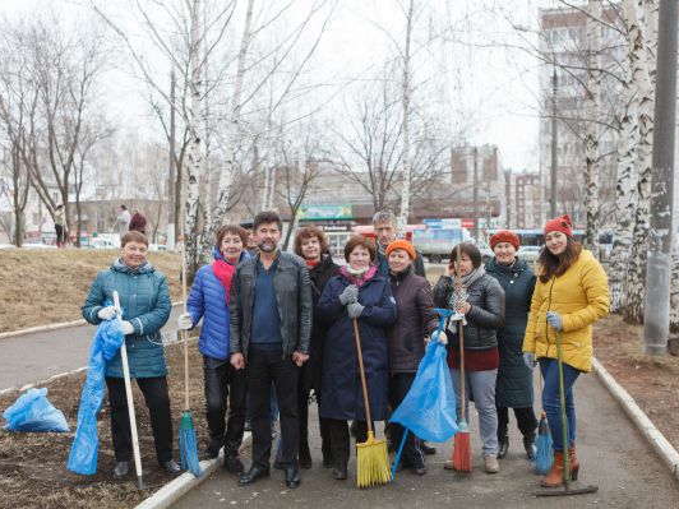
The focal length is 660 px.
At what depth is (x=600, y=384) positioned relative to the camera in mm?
8224

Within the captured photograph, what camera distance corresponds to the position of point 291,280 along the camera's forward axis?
15.5 ft

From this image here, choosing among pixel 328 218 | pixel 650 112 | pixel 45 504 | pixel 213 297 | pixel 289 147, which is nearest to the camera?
pixel 45 504

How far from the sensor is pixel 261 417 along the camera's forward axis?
16.0 ft

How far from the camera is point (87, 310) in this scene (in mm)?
4716

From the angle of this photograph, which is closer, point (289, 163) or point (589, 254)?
point (589, 254)

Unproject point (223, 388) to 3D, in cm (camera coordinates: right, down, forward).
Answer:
(-88, 102, 504)

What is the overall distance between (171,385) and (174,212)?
76.0ft

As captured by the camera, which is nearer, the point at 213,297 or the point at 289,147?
the point at 213,297

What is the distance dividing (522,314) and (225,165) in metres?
8.41

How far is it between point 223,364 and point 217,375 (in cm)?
10

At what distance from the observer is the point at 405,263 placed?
4.97 meters

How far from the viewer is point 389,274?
508cm

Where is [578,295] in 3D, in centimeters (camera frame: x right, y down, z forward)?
(167, 28, 461)

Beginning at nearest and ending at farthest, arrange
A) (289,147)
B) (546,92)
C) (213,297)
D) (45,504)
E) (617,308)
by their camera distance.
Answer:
1. (45,504)
2. (213,297)
3. (617,308)
4. (546,92)
5. (289,147)

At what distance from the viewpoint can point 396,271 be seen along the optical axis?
5.00 meters

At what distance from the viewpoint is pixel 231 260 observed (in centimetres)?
518

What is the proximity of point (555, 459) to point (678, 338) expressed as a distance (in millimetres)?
5100

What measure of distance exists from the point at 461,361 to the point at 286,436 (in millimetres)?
1438

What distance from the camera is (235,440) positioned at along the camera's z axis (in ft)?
16.6

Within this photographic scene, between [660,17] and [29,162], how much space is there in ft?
89.7

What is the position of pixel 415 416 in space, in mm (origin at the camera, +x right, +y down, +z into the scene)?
(538, 1149, 4694)

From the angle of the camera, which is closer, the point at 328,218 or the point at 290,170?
the point at 290,170
